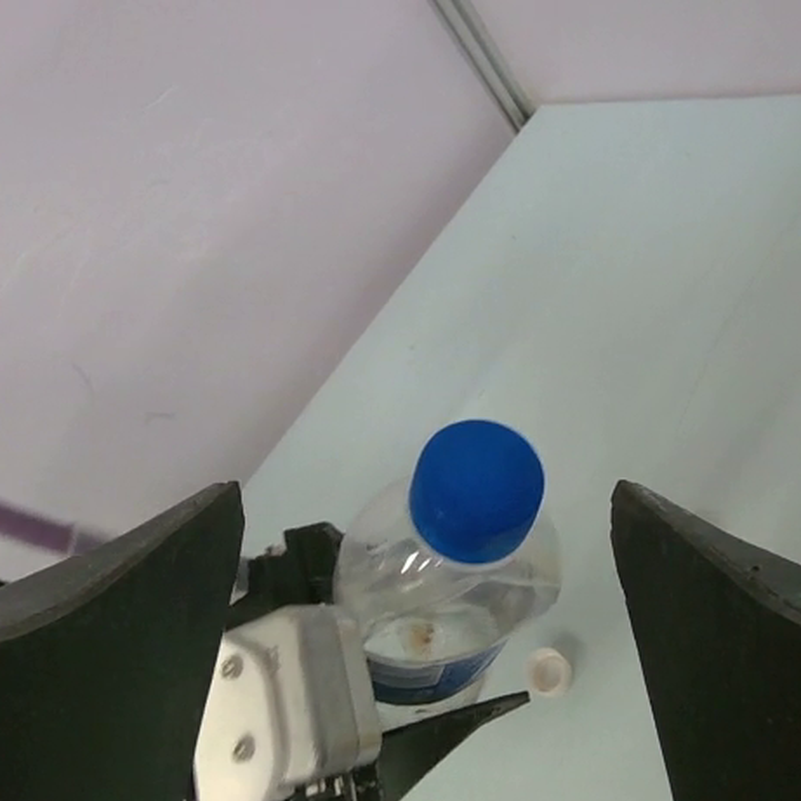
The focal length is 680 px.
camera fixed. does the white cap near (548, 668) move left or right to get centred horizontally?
Left

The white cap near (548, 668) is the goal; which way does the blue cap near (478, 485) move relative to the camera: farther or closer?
Farther

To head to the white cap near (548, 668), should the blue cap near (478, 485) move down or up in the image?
Down

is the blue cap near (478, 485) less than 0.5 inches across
No

